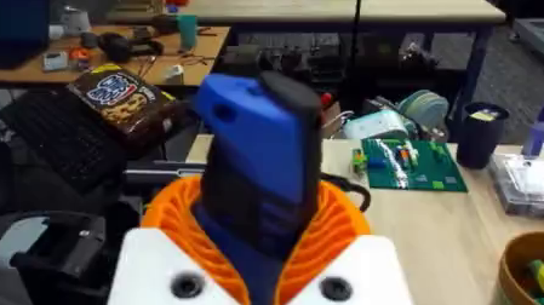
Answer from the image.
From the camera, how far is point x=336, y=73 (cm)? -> 277.8 cm.
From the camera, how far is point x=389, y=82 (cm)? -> 231.3 cm.
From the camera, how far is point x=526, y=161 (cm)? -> 78.6 cm.
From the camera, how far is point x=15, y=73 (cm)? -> 141.1 cm.
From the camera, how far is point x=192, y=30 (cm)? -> 164.3 cm.
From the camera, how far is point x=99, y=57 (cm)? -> 153.0 cm.
